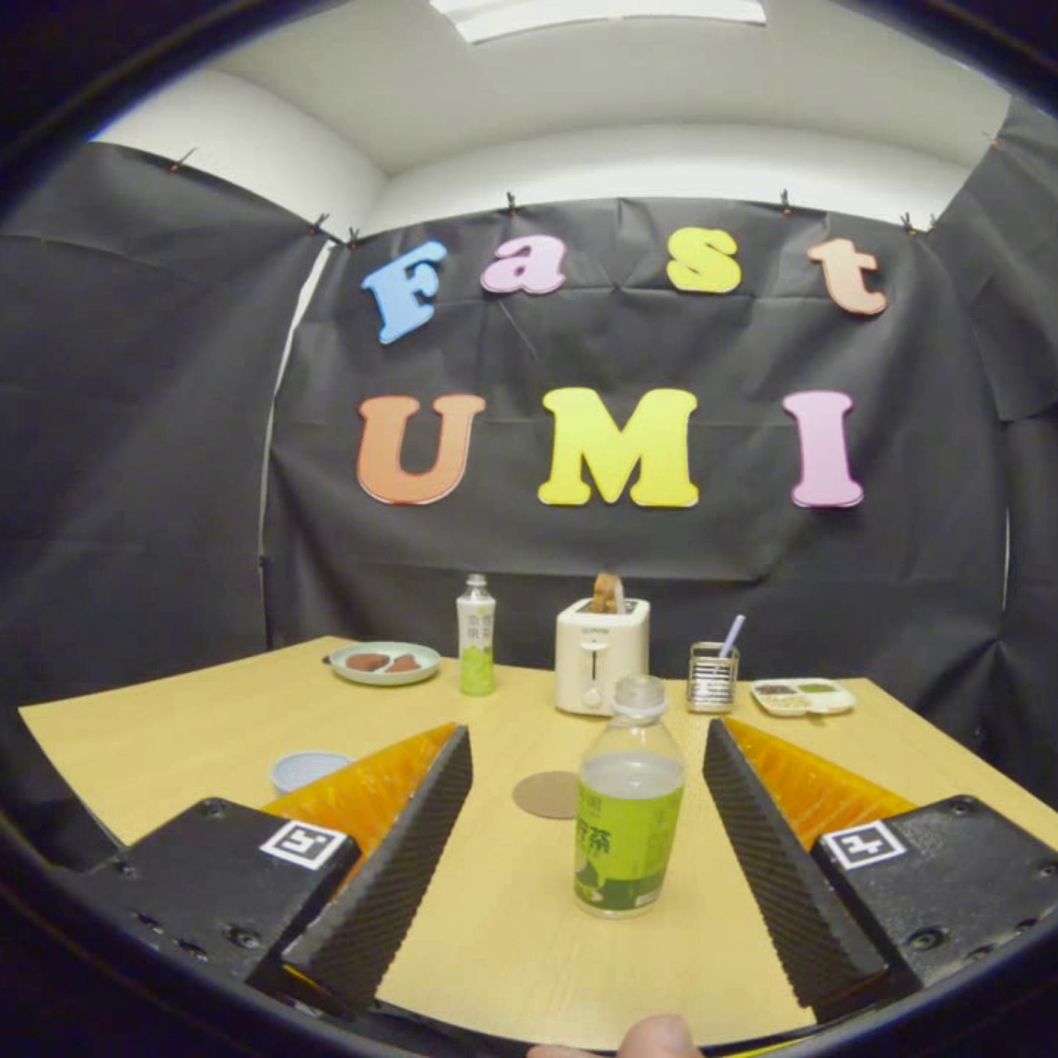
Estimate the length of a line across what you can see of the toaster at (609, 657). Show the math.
Real size ≈ 12.7 cm
Endpoints: (556, 656), (647, 658)
Apparent size = √((647 − 556)² + (658 − 656)²) = 91 px
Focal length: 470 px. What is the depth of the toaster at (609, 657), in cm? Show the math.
Depth = focal length × real size / apparent size = 470 × 12.7 / 91 = 65.6 cm
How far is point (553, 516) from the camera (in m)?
0.956
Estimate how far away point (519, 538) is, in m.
0.957
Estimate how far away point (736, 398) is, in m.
0.927
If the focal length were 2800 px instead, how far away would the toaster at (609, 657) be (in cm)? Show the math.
Depth = focal length × real size / apparent size = 2800 × 12.7 / 91 = 390.8 cm
